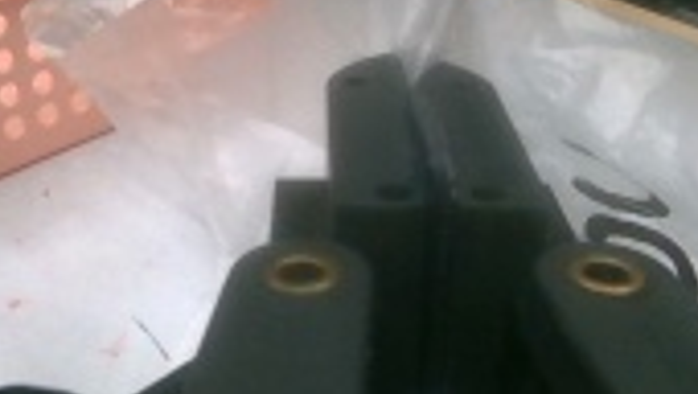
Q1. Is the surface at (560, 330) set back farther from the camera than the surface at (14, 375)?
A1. no

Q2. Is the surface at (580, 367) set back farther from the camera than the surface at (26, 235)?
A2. no

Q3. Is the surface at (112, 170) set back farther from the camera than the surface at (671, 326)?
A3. yes

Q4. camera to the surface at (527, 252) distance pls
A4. approximately 8.1 cm

